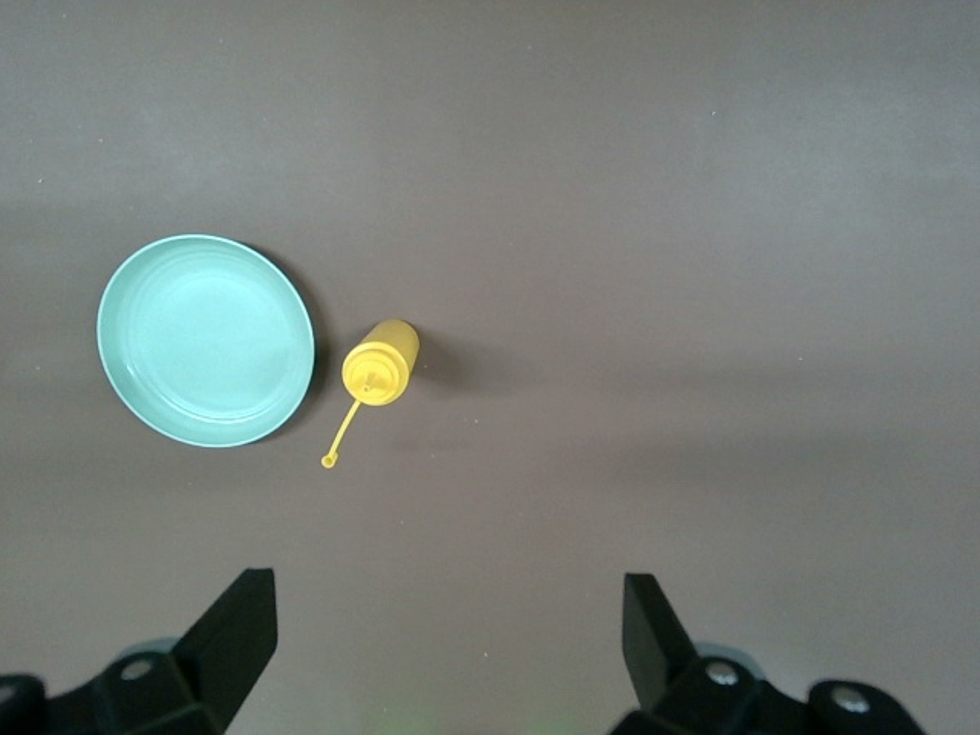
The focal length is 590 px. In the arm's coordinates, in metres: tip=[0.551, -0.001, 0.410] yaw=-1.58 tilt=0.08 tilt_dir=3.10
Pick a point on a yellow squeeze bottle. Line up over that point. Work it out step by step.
Yellow squeeze bottle: at (378, 366)
Going straight down, the gripper lands at: (479, 349)
Error right in the image: about -0.067 m
Error up in the image: about 0.012 m (measured parallel to the ground, though from here the point appears below the landing spot)
Image right, in the arm's axes = (cos(yaw), sin(yaw)) = (cos(-1.58), sin(-1.58)) = (-0.009, -1.000)
Image up, in the arm's axes = (-sin(yaw), cos(yaw)) = (1.000, -0.009)
Move = error right * image right + error up * image up = -0.067 * (-0.009, -1.000) + 0.012 * (1.000, -0.009) = (0.013, 0.067) m
Goal = tip + move = (0.551, -0.001) + (0.013, 0.067) = (0.564, 0.066) m
Length of the move = sqrt(0.013^2 + 0.067^2) = 0.068 m
Lined up before the move (within 0.02 m)? 0.068 >= 0.02, so no
